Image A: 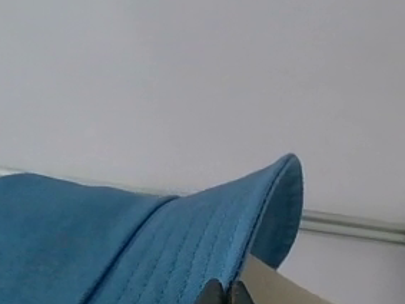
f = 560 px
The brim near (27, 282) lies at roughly 19 centimetres from the camera.
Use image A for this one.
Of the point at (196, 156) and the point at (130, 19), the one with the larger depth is the point at (196, 156).
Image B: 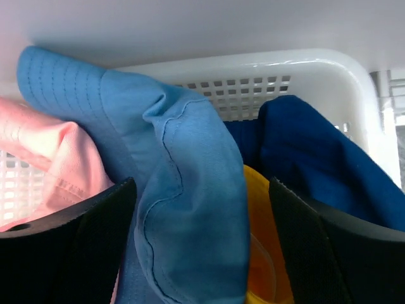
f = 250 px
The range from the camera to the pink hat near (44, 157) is 18 centimetres.
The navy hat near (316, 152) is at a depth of 16 centimetres.
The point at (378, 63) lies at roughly 21 centimetres from the camera.
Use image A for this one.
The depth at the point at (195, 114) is 76 centimetres.
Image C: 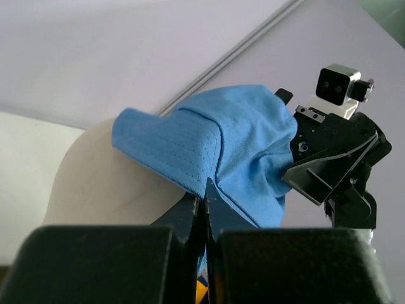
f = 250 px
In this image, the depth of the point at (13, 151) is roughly 59 centimetres.
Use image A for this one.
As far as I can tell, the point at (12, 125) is 85 centimetres from the camera.
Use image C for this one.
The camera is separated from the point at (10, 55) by 53 centimetres.
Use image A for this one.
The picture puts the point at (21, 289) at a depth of 19 centimetres.
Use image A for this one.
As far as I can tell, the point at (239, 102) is 73 centimetres from the camera.
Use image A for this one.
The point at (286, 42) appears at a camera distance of 63 centimetres.
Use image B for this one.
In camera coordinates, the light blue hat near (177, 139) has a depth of 13 centimetres.
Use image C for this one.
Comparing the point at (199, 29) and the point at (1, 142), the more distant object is the point at (199, 29).
